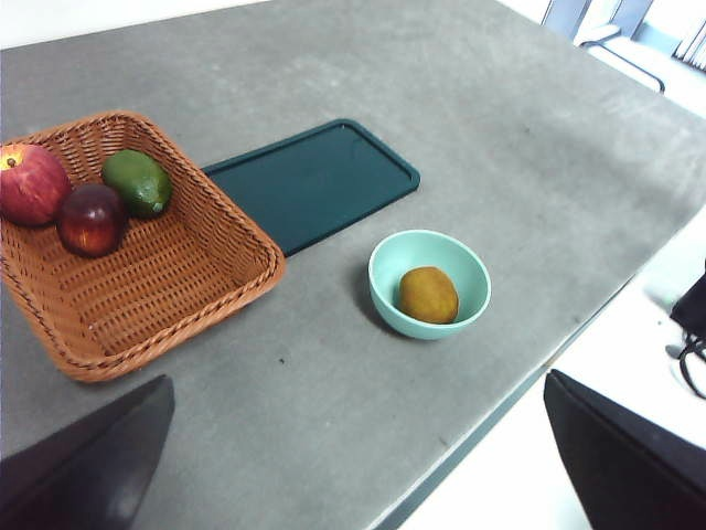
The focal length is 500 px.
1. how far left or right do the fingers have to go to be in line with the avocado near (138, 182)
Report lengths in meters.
0.219 m to the left, approximately.
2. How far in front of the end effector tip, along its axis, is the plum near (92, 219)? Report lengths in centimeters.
Approx. 33.1 cm.
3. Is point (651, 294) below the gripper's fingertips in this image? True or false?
False.
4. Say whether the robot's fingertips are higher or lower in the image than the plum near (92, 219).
The robot's fingertips are lower in the image.
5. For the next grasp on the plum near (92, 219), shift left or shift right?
Going by the photo, left.
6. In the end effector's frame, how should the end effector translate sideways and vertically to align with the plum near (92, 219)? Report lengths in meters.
You'd move 0.242 m to the left and 0.048 m down.
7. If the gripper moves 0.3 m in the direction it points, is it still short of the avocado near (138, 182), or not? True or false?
True.
